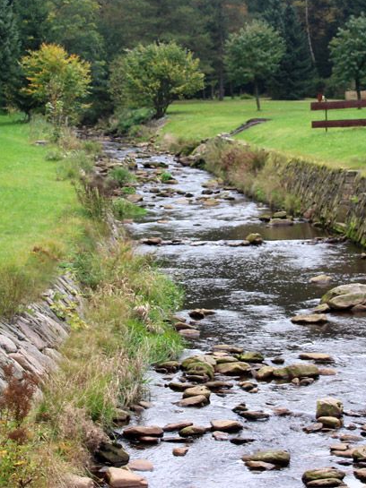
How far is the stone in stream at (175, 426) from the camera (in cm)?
1091.4
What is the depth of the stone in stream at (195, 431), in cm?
1069.5
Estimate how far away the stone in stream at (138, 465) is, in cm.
978.9
